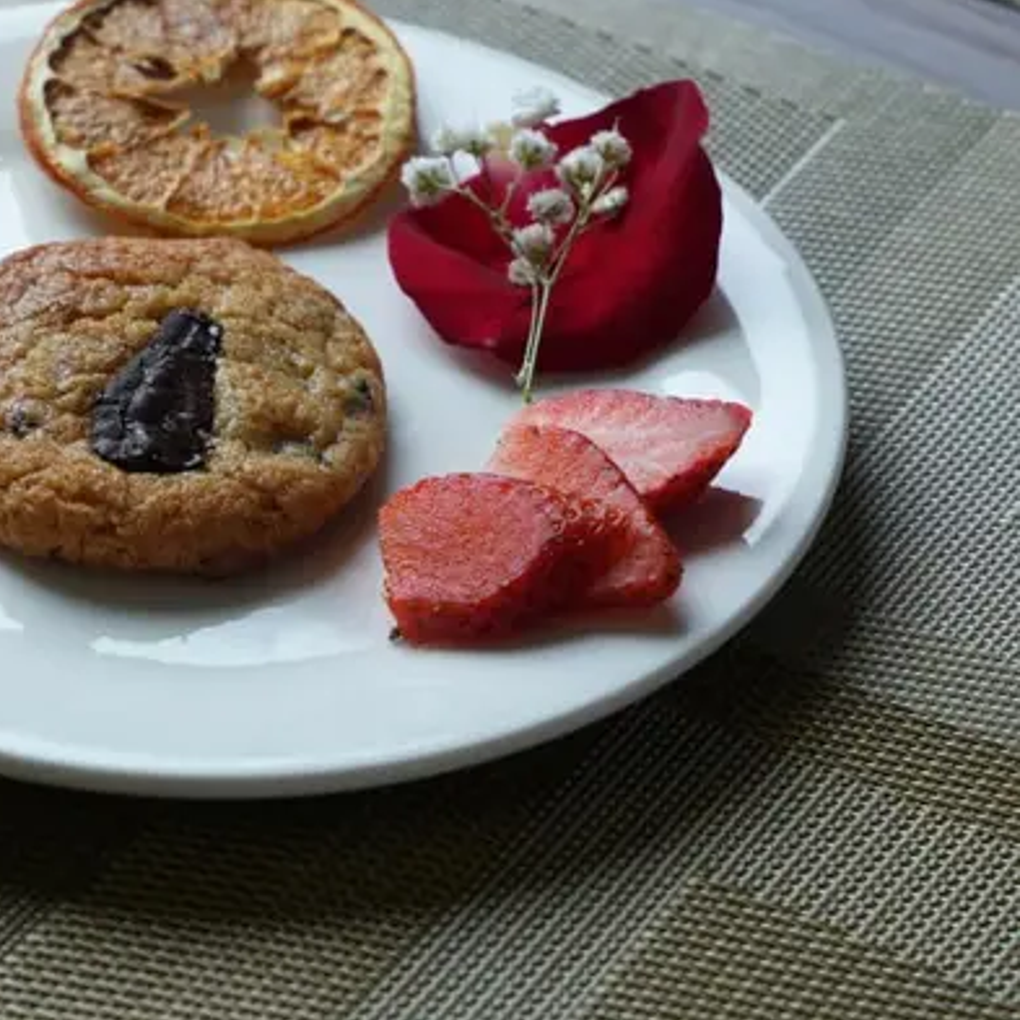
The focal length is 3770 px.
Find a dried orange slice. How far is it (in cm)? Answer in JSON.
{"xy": [193, 53], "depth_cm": 63.0}
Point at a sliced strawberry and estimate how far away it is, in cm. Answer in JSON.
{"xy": [652, 437], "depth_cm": 54.4}
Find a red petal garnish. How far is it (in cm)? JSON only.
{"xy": [603, 263], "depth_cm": 58.0}
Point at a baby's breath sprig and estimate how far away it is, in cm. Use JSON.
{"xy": [546, 206], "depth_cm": 57.0}
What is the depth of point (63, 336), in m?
0.559
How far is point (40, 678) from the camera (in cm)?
52.3
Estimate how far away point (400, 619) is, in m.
0.528
